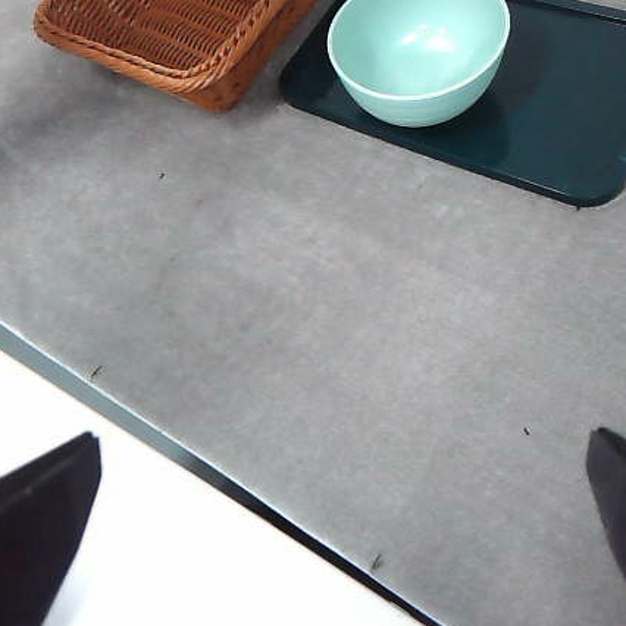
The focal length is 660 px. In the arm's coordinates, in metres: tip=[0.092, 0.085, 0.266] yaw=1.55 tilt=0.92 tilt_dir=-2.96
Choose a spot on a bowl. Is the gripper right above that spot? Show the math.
Bowl: at (419, 44)
Going straight down, the gripper lands at: (465, 596)
Error right in the picture ≈ -0.002 m
Error up in the picture ≈ 0.370 m
Picture right, in the arm's axes = (cos(yaw), sin(yaw)) = (cos(1.55), sin(1.55)) = (0.021, 1.000)
Picture up, in the arm's axes = (-sin(yaw), cos(yaw)) = (-1.000, 0.021)
Move = error right · picture right + error up · picture up = -0.002 · (0.021, 1.000) + 0.370 · (-1.000, 0.021) = (-0.370, 0.006) m
Target = tip + move = (0.092, 0.085) + (-0.370, 0.006) = (-0.278, 0.091) m
Length of the move = √((-0.370)² + 0.006²) = 0.370 m
Lined up (within 0.02 m)? 0.370 ≥ 0.02, so no
